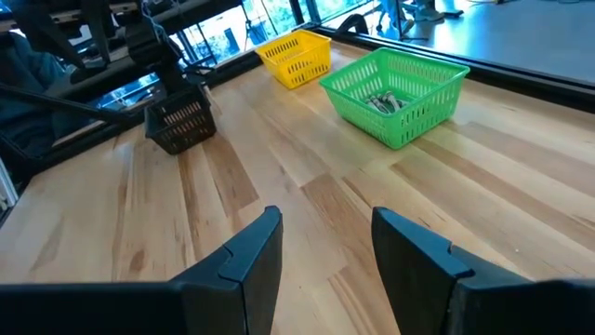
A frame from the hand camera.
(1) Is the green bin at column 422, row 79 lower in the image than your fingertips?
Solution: no
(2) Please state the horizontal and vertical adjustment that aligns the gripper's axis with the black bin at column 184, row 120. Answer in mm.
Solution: left by 199 millimetres / down by 42 millimetres
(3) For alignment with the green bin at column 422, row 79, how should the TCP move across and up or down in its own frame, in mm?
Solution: right by 139 millimetres / up by 26 millimetres
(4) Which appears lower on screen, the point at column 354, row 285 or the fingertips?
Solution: the point at column 354, row 285
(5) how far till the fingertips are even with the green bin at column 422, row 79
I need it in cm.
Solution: around 29.7 centimetres
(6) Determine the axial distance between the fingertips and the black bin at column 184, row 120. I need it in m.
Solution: around 0.373 metres
